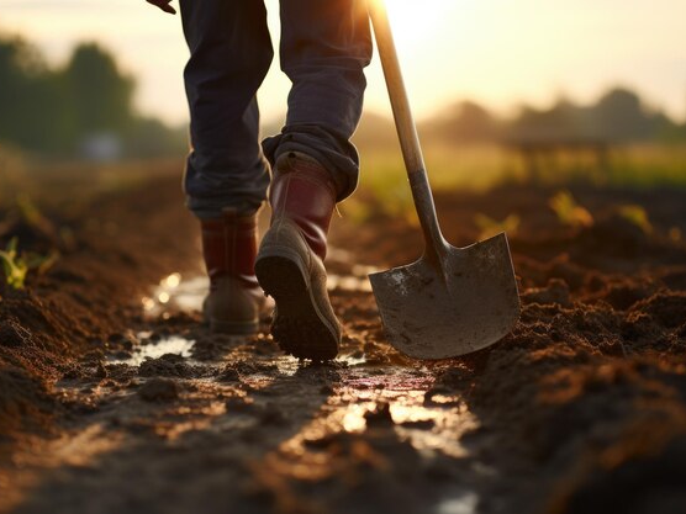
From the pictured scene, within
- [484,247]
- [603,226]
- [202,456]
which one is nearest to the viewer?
[202,456]

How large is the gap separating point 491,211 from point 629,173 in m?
7.22

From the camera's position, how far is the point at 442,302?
8.19 ft

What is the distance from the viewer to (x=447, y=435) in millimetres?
1805

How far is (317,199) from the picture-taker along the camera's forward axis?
2499 millimetres

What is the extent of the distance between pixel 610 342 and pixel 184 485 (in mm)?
1416

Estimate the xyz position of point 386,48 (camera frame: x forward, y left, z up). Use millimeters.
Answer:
(2653, -132, 627)

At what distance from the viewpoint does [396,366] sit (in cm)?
257

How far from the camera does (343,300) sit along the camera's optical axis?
3.93m

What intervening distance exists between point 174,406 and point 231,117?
50.4 inches

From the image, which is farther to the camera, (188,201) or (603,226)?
(603,226)

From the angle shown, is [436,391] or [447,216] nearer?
[436,391]

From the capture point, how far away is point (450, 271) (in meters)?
2.54

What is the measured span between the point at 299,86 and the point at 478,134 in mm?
34040

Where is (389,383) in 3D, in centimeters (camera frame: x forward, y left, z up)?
(232, -12, -33)

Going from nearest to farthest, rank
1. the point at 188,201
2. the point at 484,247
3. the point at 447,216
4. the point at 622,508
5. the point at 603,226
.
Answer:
1. the point at 622,508
2. the point at 484,247
3. the point at 188,201
4. the point at 603,226
5. the point at 447,216

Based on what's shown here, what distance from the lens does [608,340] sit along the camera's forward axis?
250 cm

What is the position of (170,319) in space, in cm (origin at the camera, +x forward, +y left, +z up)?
(349, 68, -25)

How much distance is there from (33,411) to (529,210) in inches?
279

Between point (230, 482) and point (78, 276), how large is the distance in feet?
9.72

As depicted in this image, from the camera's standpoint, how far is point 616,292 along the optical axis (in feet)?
10.9

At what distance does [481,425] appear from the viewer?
6.08 feet

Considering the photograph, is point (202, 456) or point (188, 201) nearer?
point (202, 456)
